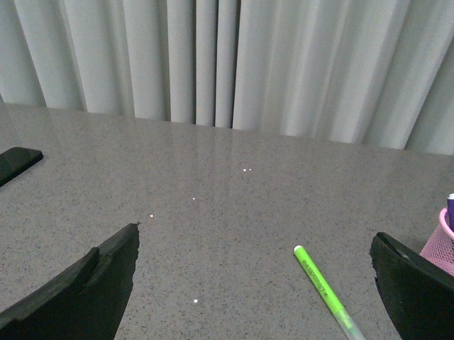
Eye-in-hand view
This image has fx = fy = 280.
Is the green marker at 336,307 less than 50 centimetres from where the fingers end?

Yes.

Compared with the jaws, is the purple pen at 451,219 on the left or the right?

Right.

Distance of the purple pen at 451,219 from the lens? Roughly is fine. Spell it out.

Thirty-two centimetres.

